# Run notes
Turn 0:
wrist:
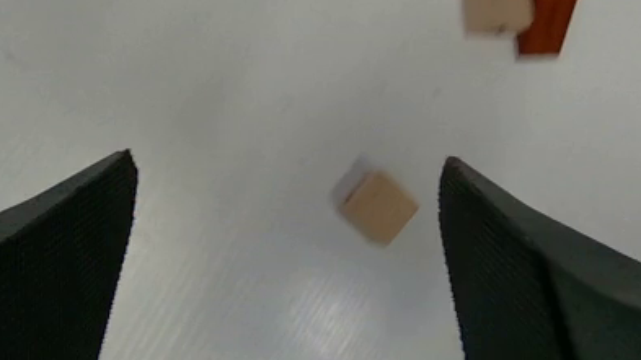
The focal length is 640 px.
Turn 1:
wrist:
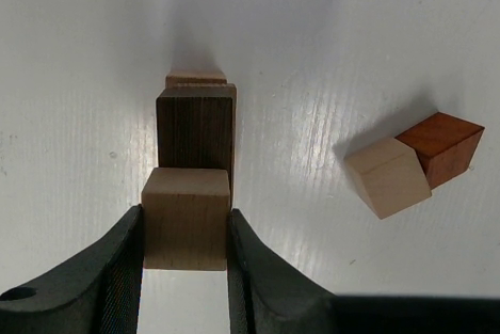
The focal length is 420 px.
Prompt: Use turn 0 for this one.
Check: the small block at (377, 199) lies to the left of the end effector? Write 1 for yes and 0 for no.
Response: 0

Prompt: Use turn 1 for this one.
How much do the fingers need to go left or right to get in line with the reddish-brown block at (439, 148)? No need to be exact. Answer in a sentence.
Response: It's 12 cm right.

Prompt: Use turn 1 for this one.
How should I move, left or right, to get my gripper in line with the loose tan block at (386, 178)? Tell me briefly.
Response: Right, no doubt.

